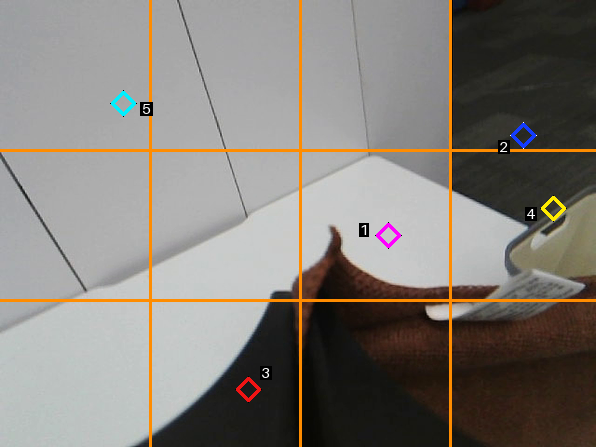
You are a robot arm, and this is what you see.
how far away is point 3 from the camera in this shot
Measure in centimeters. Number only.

7.4

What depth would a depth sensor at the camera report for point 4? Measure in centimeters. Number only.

211.6

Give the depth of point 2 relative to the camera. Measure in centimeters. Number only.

270.6

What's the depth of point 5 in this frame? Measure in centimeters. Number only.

88.0

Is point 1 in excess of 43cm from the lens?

yes

